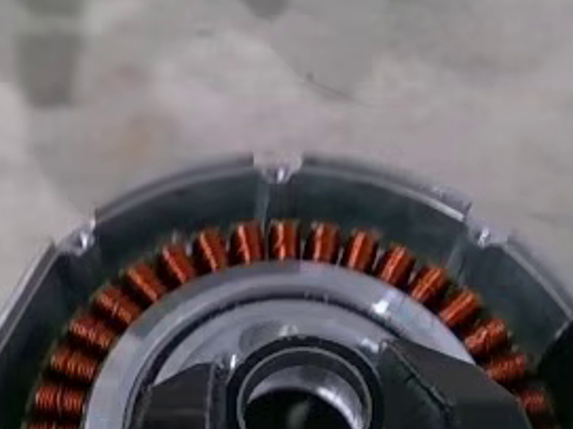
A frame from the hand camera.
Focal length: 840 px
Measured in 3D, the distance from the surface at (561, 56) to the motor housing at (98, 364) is 140 mm.
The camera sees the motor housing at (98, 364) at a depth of 116 mm.
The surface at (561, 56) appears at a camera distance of 206 mm.
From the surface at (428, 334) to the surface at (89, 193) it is 80 mm.
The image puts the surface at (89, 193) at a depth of 168 mm.
